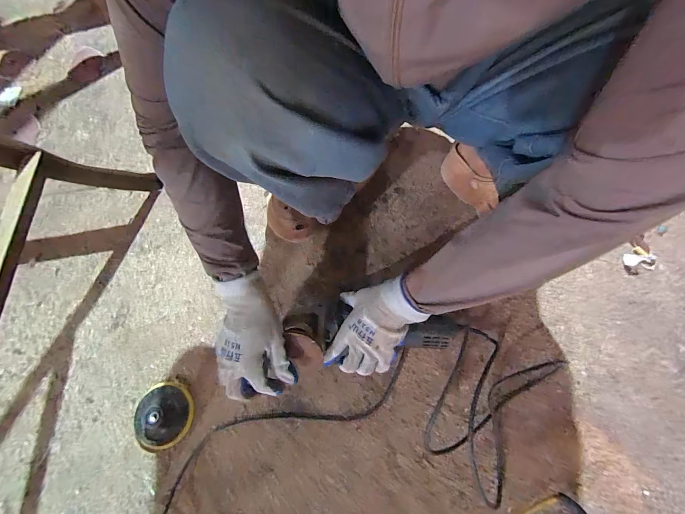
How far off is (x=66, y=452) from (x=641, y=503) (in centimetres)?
86.8

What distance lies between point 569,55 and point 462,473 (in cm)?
52.5

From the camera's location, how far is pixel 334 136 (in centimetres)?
25.1

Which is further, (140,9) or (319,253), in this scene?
(319,253)

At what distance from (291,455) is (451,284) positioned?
371 millimetres

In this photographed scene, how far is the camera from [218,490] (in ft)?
1.499

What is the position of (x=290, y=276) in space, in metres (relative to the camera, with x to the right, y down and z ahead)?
(-0.097, 0.036, 0.566)

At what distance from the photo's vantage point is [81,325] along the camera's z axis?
0.552 meters

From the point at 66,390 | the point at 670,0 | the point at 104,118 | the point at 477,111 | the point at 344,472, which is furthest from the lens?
the point at 104,118

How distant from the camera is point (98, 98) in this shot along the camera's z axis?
756mm

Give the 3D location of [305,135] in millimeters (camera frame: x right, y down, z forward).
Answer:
(-29, -93, 234)

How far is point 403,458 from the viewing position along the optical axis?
45.8cm

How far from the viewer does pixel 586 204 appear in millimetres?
209

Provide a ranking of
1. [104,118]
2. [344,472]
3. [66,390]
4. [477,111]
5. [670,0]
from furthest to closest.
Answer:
1. [104,118]
2. [66,390]
3. [344,472]
4. [477,111]
5. [670,0]

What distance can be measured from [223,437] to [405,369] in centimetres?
30.9

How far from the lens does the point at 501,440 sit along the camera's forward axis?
46.4 centimetres

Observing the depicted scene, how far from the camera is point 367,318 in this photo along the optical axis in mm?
411

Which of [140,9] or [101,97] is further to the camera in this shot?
[101,97]

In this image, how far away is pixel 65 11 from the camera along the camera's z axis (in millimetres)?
869

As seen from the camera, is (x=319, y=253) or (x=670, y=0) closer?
(x=670, y=0)

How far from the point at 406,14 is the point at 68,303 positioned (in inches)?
28.18

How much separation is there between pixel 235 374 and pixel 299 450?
7.52 inches

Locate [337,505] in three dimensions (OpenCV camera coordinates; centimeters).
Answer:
(-0.8, 36.0, 44.2)
